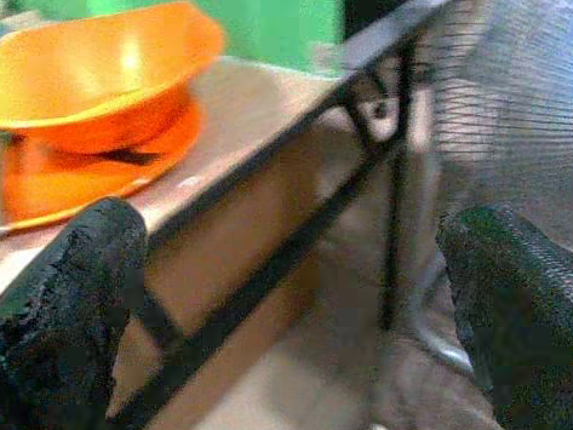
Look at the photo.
Prompt: Find the distance between the spot at pixel 103,200 and the spot at pixel 187,166. Report lengths in mm.
Response: 243 millimetres

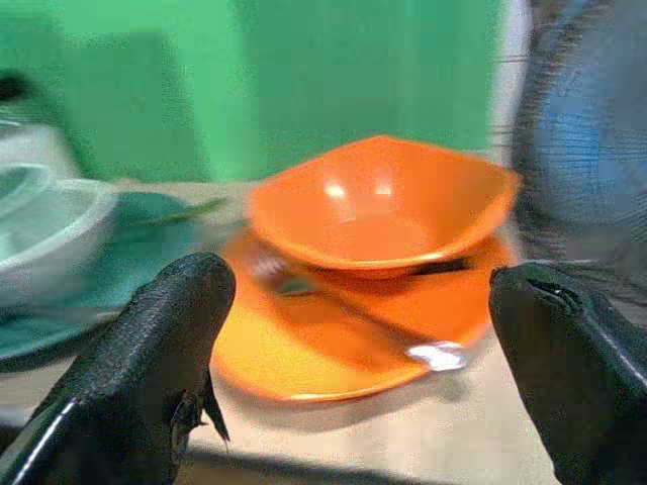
Prompt: Find the distance between the spot at pixel 422,336 and the spot at pixel 422,27. Report lengths in mm.
Response: 303 millimetres

